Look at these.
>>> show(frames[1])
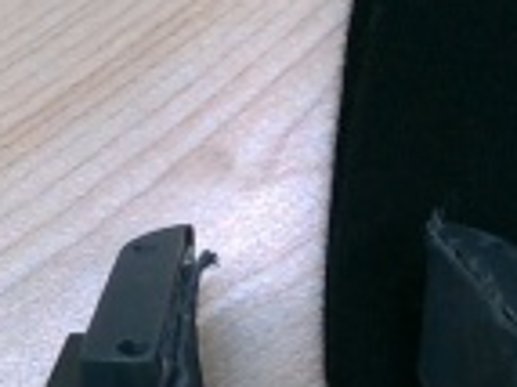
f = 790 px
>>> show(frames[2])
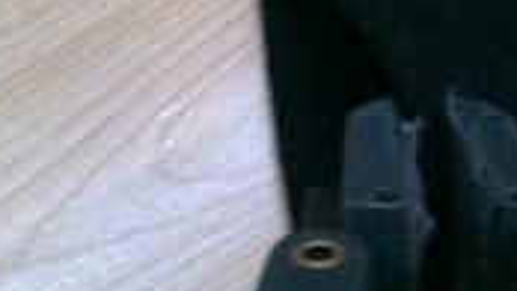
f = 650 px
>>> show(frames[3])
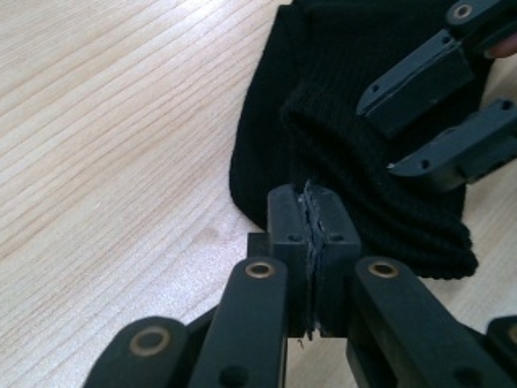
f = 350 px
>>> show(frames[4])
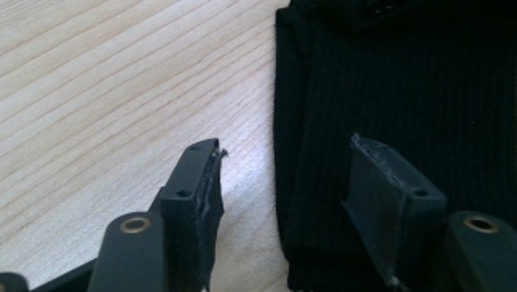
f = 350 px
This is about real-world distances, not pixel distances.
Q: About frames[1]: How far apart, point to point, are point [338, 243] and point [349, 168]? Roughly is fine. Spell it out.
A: One centimetre
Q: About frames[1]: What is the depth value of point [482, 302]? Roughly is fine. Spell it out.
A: Eight centimetres
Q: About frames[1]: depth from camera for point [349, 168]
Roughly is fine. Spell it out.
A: Eleven centimetres
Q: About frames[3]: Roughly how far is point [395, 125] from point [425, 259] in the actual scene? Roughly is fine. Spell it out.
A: Five centimetres
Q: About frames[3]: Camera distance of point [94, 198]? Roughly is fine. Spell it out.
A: Fifteen centimetres
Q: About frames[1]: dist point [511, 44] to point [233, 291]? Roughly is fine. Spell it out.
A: Five centimetres
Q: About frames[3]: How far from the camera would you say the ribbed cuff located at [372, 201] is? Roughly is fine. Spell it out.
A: Eleven centimetres
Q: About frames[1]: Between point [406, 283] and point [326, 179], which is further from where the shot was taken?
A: Point [326, 179]
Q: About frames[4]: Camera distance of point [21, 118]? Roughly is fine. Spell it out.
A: Fourteen centimetres
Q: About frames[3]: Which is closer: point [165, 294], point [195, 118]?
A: Point [165, 294]
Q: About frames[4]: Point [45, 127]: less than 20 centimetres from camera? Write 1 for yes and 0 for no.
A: 1
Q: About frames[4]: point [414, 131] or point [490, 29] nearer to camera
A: Point [414, 131]
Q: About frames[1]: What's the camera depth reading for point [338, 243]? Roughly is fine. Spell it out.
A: Eleven centimetres
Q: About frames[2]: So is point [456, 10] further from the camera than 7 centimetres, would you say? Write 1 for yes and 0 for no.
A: 1
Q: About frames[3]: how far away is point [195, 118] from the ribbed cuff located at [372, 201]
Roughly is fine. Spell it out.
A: Nine centimetres
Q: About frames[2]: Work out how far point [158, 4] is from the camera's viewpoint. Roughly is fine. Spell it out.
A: Fifteen centimetres
